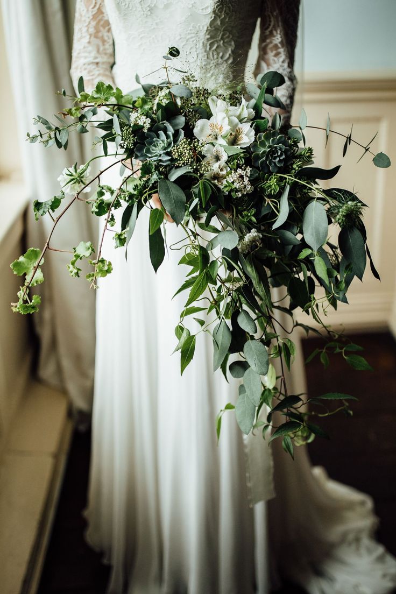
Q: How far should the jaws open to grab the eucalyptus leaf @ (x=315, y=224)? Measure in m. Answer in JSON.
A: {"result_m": 0.04}
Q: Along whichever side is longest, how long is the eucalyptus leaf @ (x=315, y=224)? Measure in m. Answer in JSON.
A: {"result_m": 0.07}
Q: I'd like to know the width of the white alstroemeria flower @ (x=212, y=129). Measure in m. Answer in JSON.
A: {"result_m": 0.06}
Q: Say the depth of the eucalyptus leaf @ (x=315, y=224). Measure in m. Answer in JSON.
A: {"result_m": 1.18}
